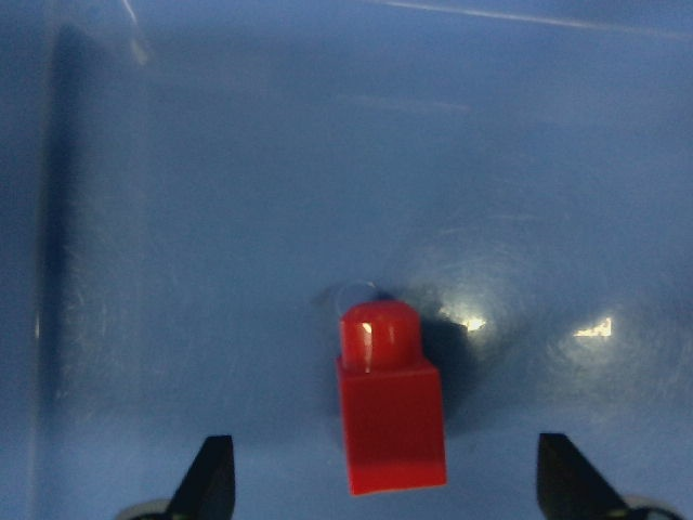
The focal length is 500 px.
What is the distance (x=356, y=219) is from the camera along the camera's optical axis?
18.4 cm

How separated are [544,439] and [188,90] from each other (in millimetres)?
161

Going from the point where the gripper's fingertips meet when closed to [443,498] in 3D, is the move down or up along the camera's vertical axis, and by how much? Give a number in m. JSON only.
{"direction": "down", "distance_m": 0.034}

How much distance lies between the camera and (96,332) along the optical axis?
17.9 centimetres

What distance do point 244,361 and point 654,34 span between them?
0.643 ft

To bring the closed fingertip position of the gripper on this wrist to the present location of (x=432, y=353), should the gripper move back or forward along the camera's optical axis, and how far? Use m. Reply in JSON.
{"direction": "forward", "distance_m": 0.029}

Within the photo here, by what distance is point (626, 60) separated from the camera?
18.7 centimetres

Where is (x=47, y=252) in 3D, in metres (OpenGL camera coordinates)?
(-0.106, 0.002, -0.174)

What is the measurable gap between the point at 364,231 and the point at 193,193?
6.3cm

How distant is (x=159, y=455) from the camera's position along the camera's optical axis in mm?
183

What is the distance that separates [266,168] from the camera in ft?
0.591

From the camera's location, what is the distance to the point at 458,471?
0.634ft

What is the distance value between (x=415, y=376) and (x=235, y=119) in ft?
0.354

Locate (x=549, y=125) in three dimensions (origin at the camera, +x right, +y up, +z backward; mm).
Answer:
(74, 50, -187)

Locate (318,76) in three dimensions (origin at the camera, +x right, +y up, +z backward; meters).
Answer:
(-0.012, 0.066, -0.180)

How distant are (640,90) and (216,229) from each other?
6.57 inches

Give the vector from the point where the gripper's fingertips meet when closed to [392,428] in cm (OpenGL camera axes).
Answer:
(0.1, 0.5, 0.3)

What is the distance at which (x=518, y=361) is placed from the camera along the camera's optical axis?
0.192 metres

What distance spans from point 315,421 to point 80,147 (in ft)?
0.424

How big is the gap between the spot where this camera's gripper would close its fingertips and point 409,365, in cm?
2.5

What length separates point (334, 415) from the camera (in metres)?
0.188

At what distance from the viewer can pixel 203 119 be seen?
17.7 cm
